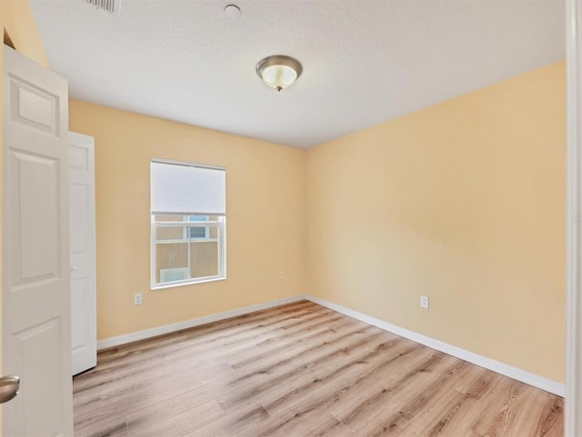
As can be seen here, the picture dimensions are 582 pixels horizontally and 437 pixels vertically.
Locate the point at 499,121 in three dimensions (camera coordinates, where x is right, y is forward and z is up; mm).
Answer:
(1800, 2289, 837)

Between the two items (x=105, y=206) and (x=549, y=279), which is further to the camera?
(x=105, y=206)

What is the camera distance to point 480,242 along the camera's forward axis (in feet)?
7.89

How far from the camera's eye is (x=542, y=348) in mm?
2076

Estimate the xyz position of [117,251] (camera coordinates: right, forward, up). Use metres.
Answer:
(-1.88, 2.71, -0.36)

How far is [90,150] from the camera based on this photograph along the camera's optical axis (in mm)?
2260

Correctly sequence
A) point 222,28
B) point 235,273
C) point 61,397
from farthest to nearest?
point 235,273, point 222,28, point 61,397

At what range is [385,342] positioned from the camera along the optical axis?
2.82 m

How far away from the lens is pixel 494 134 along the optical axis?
2.32 metres

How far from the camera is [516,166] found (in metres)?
2.19

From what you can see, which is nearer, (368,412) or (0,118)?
(0,118)

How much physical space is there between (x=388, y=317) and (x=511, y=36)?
9.08 ft

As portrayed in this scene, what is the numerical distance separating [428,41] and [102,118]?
10.0 ft

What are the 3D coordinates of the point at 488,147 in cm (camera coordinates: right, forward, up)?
(175, 235, 63)

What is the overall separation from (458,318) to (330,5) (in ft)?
9.20

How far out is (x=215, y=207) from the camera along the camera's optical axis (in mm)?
3447

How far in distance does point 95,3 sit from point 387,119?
281 cm

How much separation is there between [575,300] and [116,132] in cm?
346

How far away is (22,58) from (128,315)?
247 centimetres

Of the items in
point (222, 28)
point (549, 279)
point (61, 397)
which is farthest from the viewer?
point (549, 279)

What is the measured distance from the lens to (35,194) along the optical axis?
3.87ft

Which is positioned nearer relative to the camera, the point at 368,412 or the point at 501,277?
the point at 368,412

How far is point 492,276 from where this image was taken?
7.64ft
